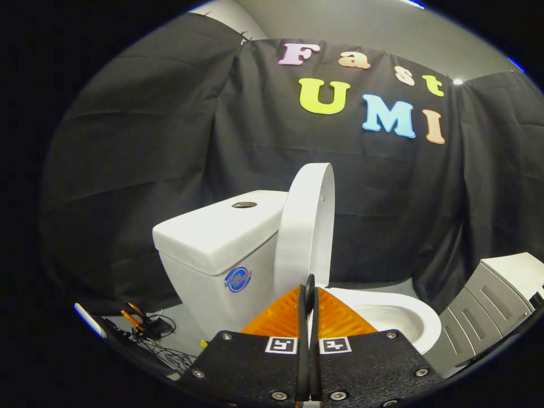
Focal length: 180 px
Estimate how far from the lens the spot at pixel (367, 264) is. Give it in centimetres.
Maybe 105.9 centimetres.
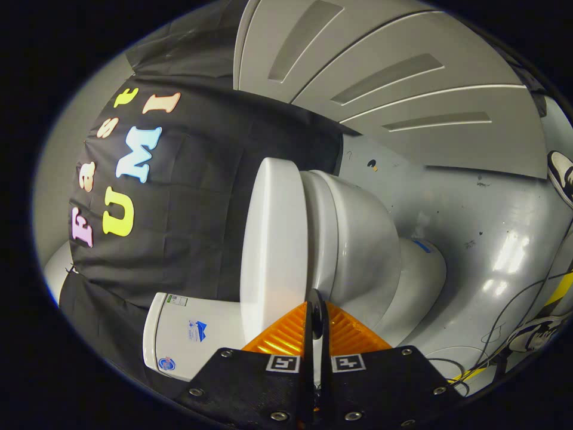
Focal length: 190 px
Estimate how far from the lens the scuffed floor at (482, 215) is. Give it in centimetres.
Maybe 30.9 centimetres.
